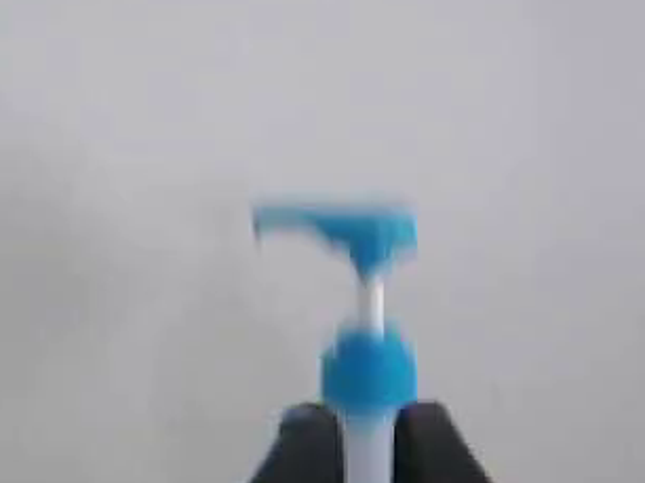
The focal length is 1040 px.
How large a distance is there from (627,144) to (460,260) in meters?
0.122

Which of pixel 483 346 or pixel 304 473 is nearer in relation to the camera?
pixel 304 473

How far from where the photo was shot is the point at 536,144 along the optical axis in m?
0.615

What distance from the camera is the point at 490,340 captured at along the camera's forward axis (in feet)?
2.108

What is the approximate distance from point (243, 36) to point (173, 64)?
46mm

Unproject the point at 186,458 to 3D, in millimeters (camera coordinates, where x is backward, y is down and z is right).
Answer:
(-683, 139, -87)

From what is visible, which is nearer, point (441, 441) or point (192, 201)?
point (441, 441)

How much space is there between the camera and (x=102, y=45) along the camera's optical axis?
2.064ft

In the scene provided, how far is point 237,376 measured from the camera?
667 mm

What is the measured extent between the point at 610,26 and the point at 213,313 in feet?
0.977

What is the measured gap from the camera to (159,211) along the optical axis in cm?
64.8

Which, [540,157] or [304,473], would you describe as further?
[540,157]

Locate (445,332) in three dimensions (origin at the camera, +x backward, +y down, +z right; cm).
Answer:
(-64.3, 5.6, 7.7)

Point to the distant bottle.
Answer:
[369,365]

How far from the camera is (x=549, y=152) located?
2.018 ft

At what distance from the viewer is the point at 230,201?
0.642m

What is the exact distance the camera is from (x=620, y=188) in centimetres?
61.5

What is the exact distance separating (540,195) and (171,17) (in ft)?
0.805
